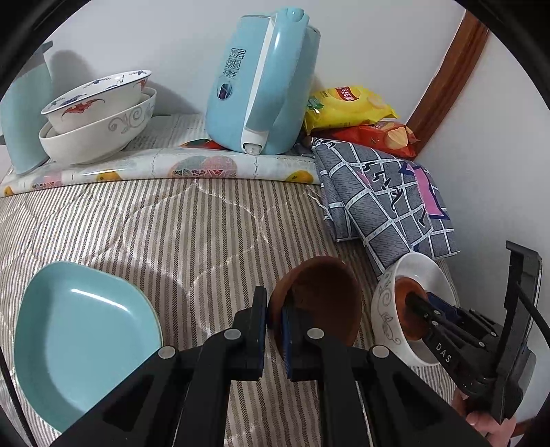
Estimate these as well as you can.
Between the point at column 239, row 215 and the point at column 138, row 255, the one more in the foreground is the point at column 138, row 255.
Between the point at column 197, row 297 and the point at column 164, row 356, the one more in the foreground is the point at column 164, row 356.
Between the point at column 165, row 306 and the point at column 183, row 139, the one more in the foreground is the point at column 165, row 306.
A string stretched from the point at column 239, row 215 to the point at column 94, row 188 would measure 0.199m.
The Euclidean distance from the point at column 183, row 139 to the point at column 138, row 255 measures 0.199m.
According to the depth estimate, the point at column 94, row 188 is 0.193m from the camera.
